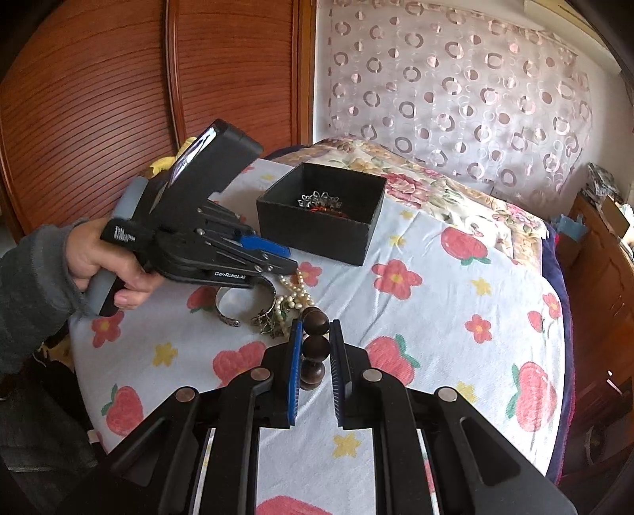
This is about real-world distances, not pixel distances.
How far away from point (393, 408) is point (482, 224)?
3.450ft

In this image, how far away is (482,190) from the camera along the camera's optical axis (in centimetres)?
160.6

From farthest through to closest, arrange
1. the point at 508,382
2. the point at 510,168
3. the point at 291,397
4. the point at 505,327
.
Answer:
the point at 510,168 → the point at 505,327 → the point at 508,382 → the point at 291,397

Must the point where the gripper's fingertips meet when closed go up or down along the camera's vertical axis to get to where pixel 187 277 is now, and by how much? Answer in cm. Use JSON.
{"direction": "up", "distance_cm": 3.0}

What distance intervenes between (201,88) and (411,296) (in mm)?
1018

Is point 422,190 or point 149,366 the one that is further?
point 422,190

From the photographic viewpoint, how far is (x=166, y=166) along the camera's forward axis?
60.7 cm

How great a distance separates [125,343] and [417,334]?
28.9cm

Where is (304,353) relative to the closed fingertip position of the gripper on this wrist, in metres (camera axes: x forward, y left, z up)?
(-0.013, 0.007, -0.007)

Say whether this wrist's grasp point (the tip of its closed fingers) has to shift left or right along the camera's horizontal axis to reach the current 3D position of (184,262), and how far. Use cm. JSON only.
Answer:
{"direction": "left", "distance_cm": 8.2}

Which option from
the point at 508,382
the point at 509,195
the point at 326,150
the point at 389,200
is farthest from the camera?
the point at 509,195

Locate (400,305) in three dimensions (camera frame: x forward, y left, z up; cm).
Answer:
(23.0, -8.4, -3.8)

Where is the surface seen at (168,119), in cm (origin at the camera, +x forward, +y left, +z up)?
(67.4, 56.1, 56.1)

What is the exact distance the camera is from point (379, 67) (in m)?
1.45

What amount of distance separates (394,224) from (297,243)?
146 mm

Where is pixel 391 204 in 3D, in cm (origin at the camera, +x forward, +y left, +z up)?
(36.8, -12.1, 10.0)

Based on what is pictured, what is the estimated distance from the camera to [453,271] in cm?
26.4

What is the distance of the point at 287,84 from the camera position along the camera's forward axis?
1031 mm

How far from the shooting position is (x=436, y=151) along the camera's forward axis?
1.66 meters

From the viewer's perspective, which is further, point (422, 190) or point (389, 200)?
point (422, 190)

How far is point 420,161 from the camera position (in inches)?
71.19

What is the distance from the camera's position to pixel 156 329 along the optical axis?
19.9 centimetres

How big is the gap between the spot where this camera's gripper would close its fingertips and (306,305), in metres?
0.09

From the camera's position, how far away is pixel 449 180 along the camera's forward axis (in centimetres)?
110.1

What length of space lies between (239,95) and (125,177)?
59.8 centimetres

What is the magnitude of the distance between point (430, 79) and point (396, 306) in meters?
1.99

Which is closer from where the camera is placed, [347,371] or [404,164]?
[347,371]
